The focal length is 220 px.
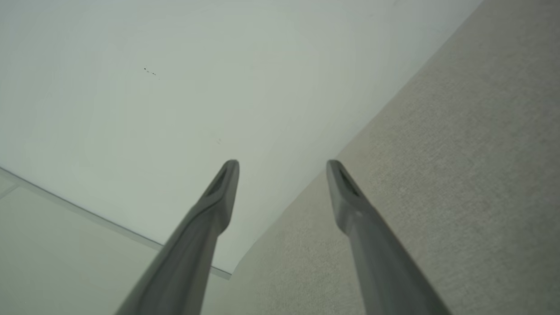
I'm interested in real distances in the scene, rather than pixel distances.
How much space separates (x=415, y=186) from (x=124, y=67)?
29.53 inches

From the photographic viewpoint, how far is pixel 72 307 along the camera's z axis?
2.595ft

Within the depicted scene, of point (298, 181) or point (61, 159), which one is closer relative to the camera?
point (298, 181)

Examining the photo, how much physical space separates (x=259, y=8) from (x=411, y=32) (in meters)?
0.34

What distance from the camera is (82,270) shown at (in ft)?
2.85

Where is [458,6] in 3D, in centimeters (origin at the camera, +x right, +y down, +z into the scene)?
(37.1, -31.4, 43.0)

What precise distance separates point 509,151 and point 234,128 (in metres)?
0.59

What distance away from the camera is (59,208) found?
0.95 m

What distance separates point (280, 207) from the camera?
0.82 m

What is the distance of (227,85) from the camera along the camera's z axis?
1.956ft

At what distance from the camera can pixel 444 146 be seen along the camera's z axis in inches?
9.04

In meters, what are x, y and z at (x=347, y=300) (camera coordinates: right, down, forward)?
(0.075, 0.158, 0.241)

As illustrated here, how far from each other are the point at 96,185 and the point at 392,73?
45.38 inches

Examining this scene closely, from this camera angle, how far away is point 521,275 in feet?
0.43

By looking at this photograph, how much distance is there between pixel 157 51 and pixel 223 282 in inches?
40.55

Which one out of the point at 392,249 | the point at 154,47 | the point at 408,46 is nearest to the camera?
the point at 392,249

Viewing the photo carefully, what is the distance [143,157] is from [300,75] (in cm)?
61.9

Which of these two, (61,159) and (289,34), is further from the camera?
(61,159)

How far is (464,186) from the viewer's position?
0.19 meters

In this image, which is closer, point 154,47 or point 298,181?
point 154,47

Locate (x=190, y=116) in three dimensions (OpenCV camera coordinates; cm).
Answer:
(-26.9, -12.4, 66.3)

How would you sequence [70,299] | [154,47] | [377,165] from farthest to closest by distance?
[70,299] → [154,47] → [377,165]

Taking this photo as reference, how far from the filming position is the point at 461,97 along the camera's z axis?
243 mm
